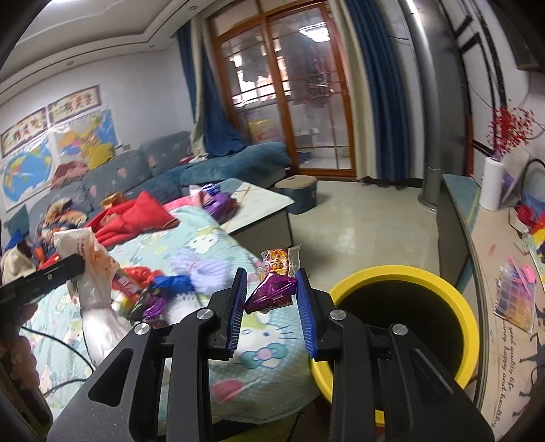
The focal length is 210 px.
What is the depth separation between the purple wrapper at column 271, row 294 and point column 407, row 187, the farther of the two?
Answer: Depth difference is 5.2 ft.
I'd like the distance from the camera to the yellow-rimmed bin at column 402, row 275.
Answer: Roughly 1.0 ft from the viewpoint.
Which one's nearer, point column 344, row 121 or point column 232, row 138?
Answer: Point column 344, row 121, it seems.
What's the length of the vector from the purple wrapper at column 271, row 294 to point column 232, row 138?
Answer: Looks like 8.8 ft.
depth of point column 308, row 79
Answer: I'd estimate 6.4 ft.
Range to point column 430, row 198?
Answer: The depth is 4.3 ft.
